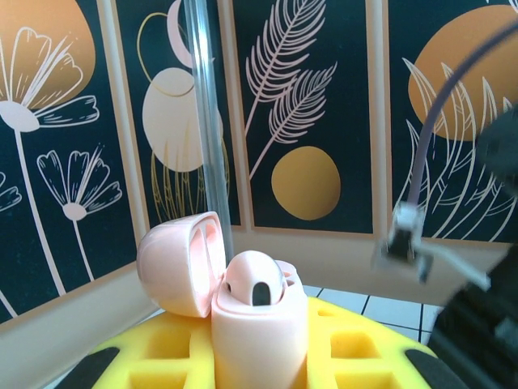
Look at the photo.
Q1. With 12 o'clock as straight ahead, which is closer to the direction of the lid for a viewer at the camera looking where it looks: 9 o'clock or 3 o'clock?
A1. 9 o'clock

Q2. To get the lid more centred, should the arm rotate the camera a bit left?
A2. Yes

